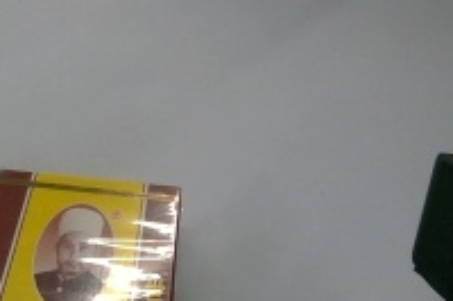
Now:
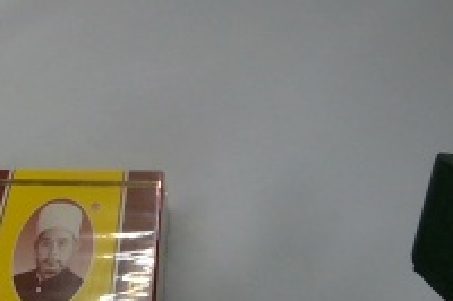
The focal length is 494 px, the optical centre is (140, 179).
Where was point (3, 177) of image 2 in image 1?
[25, 179]
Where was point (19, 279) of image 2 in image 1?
[40, 278]
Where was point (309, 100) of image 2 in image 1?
[309, 134]
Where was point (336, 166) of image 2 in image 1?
[332, 197]
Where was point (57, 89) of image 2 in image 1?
[71, 100]
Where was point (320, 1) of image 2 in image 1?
[321, 44]
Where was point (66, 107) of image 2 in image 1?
[80, 118]
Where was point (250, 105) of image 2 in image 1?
[255, 133]
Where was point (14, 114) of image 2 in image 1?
[28, 119]
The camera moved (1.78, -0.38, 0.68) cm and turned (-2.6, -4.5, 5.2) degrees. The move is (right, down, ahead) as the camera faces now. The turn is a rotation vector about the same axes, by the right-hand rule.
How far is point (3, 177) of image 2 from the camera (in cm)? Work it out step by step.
In image 1: (25, 179)
Lens distortion: small
Without the rotation = (25, 179) rotated by (2.6, 4.5, -5.2) degrees = (65, 165)
Parallax in x = 65 − 3 = 62 px
Pixels from centre = 65 − 140 = -75 px
Depth = (focal length × move right − pixels from centre × move ahead) / parallax = (494 × 1.78 − (-75) × 0.68) / 62 = (879.32 − (-51)) / 62 = 930.32 / 62 = 15.0 cm
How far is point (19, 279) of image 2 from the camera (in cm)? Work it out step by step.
In image 1: (40, 278)
Lens distortion: small
Without the rotation = (40, 278) rotated by (2.6, 4.5, -5.2) degrees = (89, 261)
Parallax in x = 89 − 19 = 70 px
Pixels from centre = 89 − 140 = -51 px
Depth = (focal length × move right − pixels from centre × move ahead) / parallax = (494 × 1.78 − (-51) × 0.68) / 70 = (879.32 − (-34.68)) / 70 = 914 / 70 = 13.1 cm
